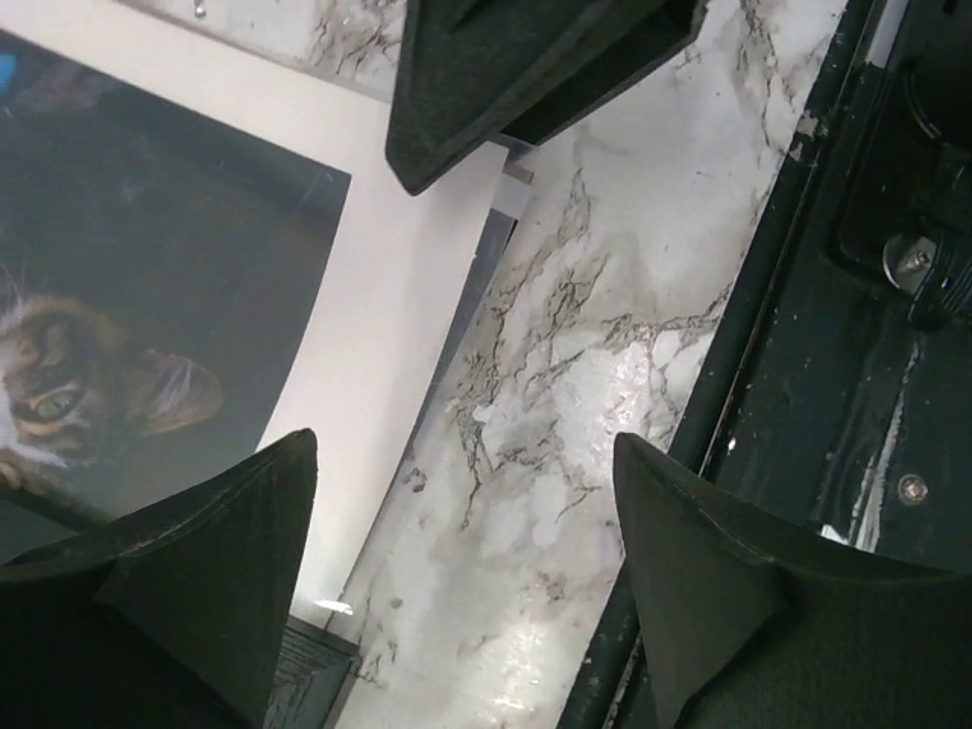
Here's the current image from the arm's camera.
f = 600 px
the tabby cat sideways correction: Left: 143 millimeters
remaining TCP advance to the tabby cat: 53 millimeters
